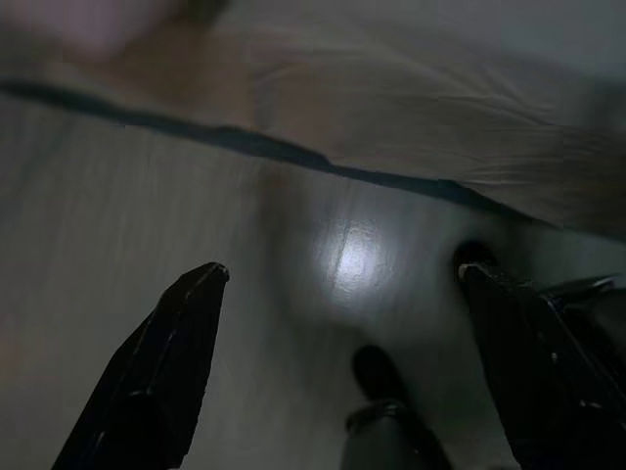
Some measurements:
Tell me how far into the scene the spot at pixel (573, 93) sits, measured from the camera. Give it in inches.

Looks like 10.2 inches.

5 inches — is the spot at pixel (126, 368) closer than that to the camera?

yes

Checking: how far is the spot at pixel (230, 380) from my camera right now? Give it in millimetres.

Estimated at 689 millimetres.

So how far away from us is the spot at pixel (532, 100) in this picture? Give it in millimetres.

It's 270 millimetres away.

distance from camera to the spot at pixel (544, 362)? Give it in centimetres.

7.2 centimetres, roughly.

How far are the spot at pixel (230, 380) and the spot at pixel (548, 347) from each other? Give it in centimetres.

Just about 68.7 centimetres.

